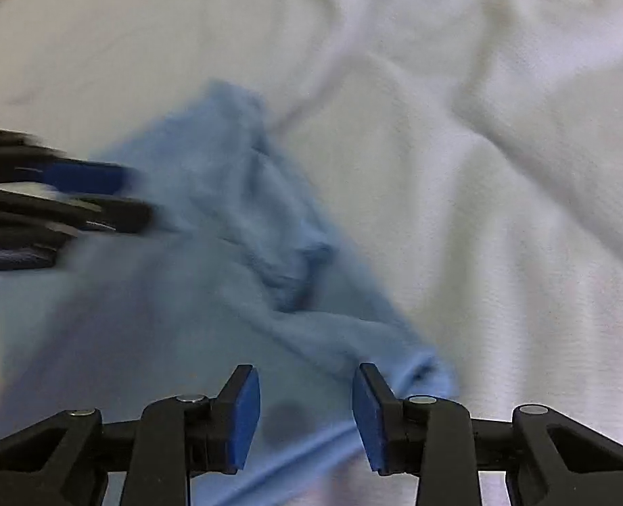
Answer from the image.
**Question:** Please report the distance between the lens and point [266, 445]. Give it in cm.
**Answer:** 15 cm

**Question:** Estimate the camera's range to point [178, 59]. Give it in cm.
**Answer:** 35 cm

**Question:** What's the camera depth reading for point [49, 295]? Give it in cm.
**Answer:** 28 cm

